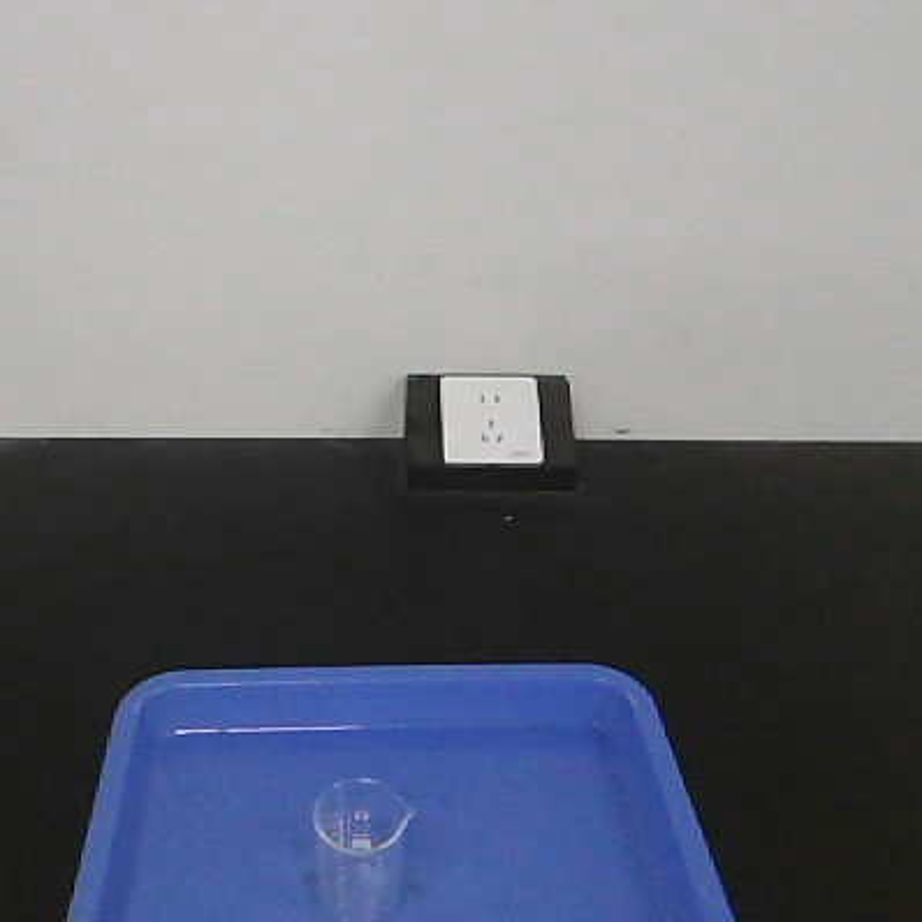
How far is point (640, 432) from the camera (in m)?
1.053
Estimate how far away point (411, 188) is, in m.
0.962
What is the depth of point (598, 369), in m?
1.029
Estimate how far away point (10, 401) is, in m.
1.049
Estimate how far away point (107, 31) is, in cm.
90.7
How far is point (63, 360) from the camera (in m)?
1.030
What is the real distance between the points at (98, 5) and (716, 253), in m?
0.555
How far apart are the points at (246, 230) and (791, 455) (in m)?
0.541
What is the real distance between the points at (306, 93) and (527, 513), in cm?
39.3
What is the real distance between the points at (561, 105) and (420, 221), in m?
0.151
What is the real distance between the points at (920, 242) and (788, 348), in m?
0.141
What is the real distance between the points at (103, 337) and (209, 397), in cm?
11.0
